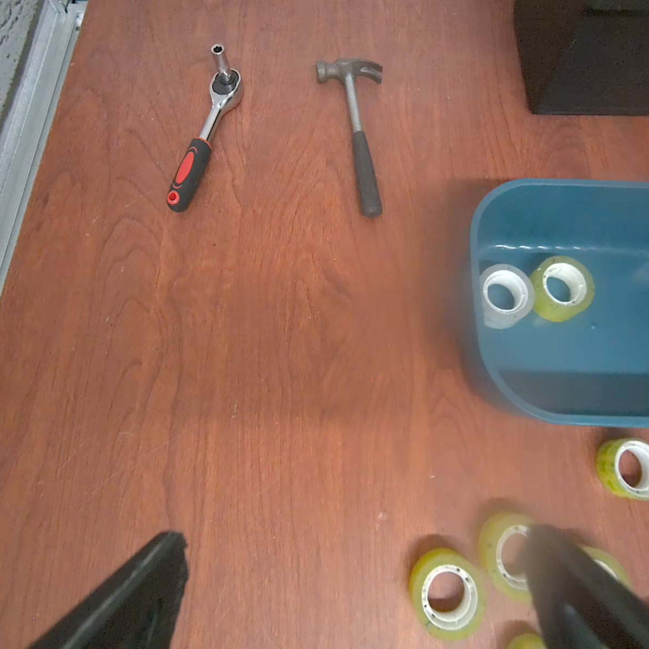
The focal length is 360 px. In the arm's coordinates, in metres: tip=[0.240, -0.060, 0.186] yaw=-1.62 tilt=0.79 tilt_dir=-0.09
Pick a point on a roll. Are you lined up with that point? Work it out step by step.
Roll: pixel (560, 266)
Going straight down, the gripper lands at: (350, 490)
Error right in the picture ≈ 0.170 m
Error up in the picture ≈ 0.161 m
Picture right, in the arm's axes = (cos(yaw), sin(yaw)) = (cos(-1.62), sin(-1.62)) = (-0.049, -0.999)
Picture up, in the arm's axes = (-sin(yaw), cos(yaw)) = (0.999, -0.049)
Move = error right × picture right + error up × picture up = 0.170 × (-0.049, -0.999) + 0.161 × (0.999, -0.049) = (0.153, -0.178) m
Target = tip + move = (0.240, -0.060) + (0.153, -0.178) = (0.393, -0.238) m
Length of the move = √(0.153² + (-0.178)²) = 0.235 m
Lined up (within 0.02 m)? 0.235 ≥ 0.02, so no
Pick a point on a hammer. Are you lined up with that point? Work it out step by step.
Hammer: pixel (347, 68)
Going straight down, the gripper lands at: (350, 490)
Error right in the picture ≈ -0.006 m
Error up in the picture ≈ 0.370 m
Picture right, in the arm's axes = (cos(yaw), sin(yaw)) = (cos(-1.62), sin(-1.62)) = (-0.049, -0.999)
Picture up, in the arm's axes = (-sin(yaw), cos(yaw)) = (0.999, -0.049)
Move = error right × picture right + error up × picture up = -0.006 × (-0.049, -0.999) + 0.370 × (0.999, -0.049) = (0.370, -0.012) m
Target = tip + move = (0.240, -0.060) + (0.370, -0.012) = (0.610, -0.072) m
Length of the move = √(0.370² + (-0.012)²) = 0.370 m
Lined up (within 0.02 m)? 0.370 ≥ 0.02, so no
